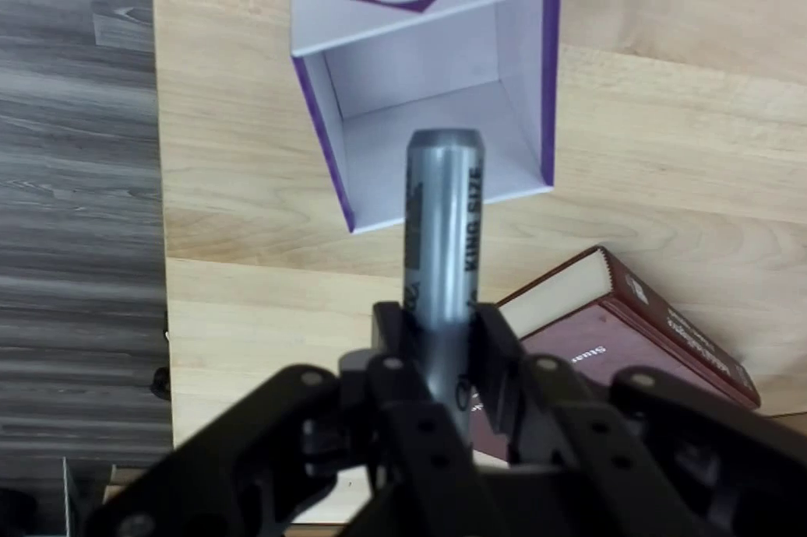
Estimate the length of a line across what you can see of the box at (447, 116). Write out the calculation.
Actual size ≈ 8.6 cm
Endpoints: (310, 116), (555, 116)
Size in the image = 555 − 310 = 245 px
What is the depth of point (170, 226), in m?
0.335
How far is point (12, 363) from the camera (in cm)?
200.8
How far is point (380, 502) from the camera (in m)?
0.090
